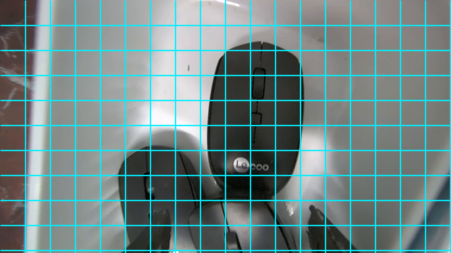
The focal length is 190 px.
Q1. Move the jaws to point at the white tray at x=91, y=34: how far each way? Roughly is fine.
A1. left by 3 in / up by 3 in

